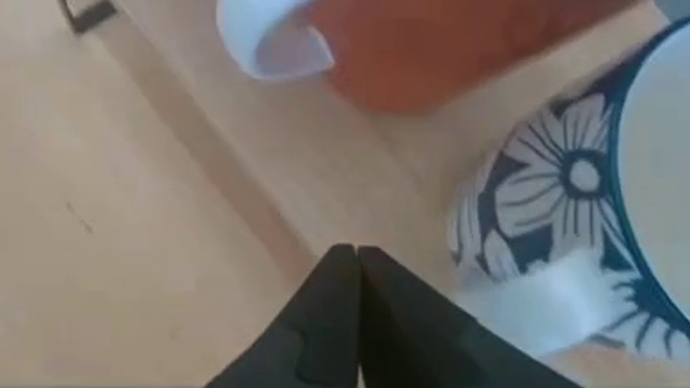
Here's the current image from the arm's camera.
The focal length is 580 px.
Depth reading at the spot at [91, 215]? No need to be exact.
Answer:
~329 millimeters
Say the depth of the spot at [204, 68]. No need to be exact.
Answer:
~211 millimeters
Looking at this photo, what's the depth of the spot at [596, 91]? No need to be exact.
Answer:
~138 millimeters
